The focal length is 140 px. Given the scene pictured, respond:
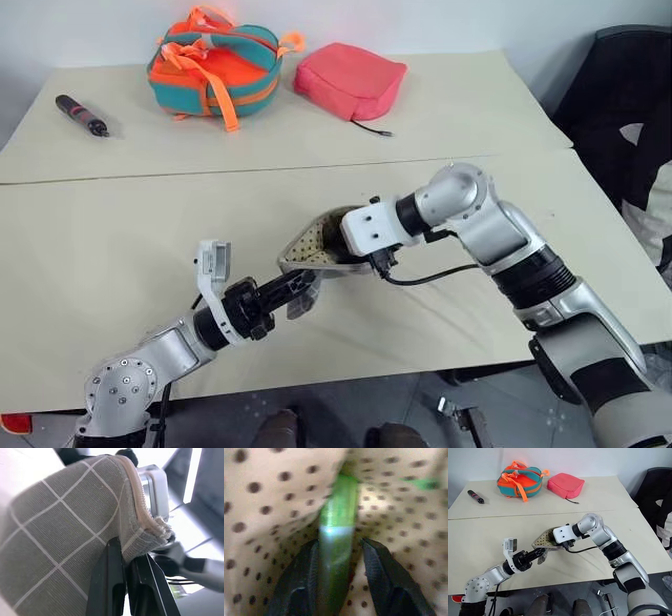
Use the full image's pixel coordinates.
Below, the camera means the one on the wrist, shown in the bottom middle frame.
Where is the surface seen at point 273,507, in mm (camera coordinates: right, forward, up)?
(-27, 61, 11)

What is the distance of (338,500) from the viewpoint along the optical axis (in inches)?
3.39

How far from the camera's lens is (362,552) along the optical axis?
0.318ft

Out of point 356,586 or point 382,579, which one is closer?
point 382,579

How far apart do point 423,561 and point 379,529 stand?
0.118 feet

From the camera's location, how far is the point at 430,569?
7.6 cm

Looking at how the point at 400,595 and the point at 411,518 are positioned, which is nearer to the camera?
the point at 400,595

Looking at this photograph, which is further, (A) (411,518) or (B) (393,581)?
(A) (411,518)

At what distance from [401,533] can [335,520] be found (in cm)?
4.5

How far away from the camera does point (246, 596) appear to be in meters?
0.065

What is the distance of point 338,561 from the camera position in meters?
0.091

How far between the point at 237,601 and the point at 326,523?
6.2cm

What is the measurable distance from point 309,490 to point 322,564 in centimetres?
4.9

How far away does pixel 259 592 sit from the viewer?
0.235ft

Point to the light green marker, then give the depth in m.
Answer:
[337,517], 0.091 m

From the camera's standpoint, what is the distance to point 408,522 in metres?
0.089

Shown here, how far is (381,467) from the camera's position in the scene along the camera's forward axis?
72mm

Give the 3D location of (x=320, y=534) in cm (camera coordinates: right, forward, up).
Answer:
(-1.0, 9.4, -0.2)
